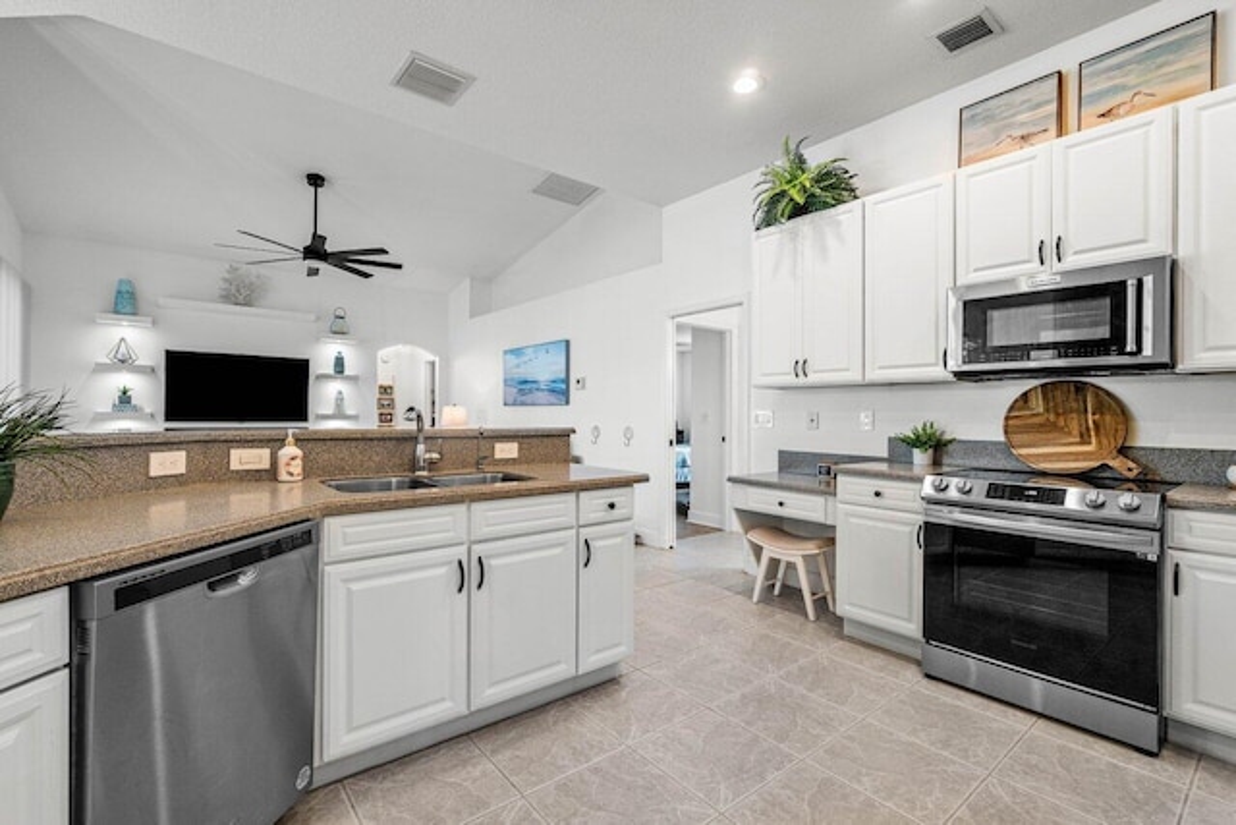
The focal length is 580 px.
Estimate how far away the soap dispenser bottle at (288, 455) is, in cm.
222.0
